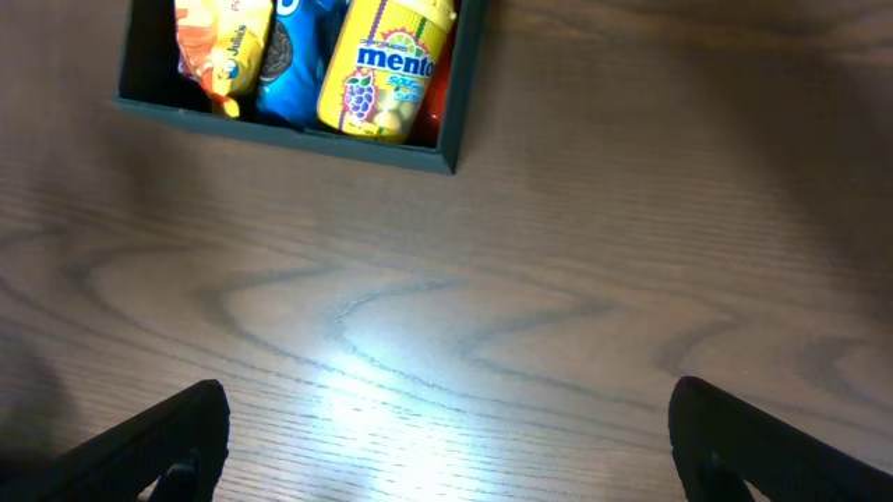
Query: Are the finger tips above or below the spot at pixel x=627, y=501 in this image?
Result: Above.
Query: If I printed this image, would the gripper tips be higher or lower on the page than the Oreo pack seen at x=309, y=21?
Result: Lower.
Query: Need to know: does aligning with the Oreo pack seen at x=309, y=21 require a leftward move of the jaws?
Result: Yes.
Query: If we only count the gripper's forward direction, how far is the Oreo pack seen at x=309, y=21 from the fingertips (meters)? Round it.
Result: 0.22 m.
